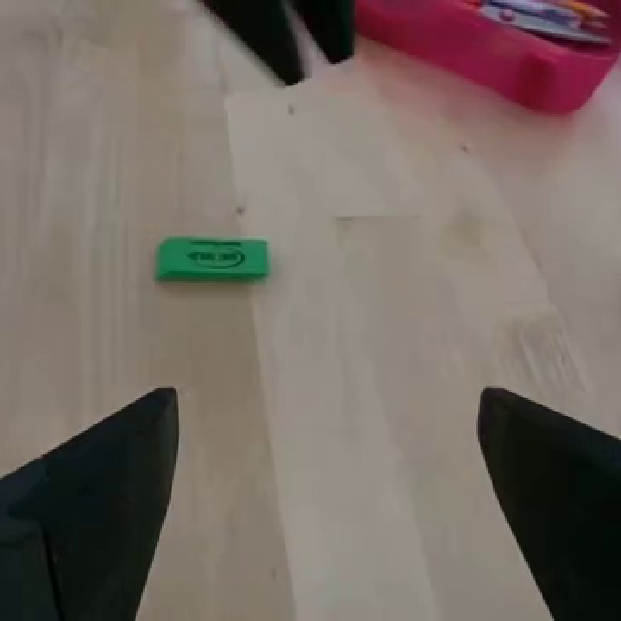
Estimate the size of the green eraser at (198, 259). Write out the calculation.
Physical span ≈ 4.9 cm
Edges: (156, 258), (268, 261)
Span in the image = √((268 − 156)² + (261 − 258)²) = 112 px
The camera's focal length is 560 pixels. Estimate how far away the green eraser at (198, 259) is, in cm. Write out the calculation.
Depth = focal length × physical span / span in the image = 560 × 4.9 / 112 = 24.5 cm
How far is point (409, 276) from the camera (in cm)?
25.7
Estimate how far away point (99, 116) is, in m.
0.299
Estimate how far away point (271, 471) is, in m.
0.200
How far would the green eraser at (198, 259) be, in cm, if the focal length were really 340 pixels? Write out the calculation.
Depth = focal length × physical span / span in the image = 340 × 4.9 / 112 = 14.9 cm
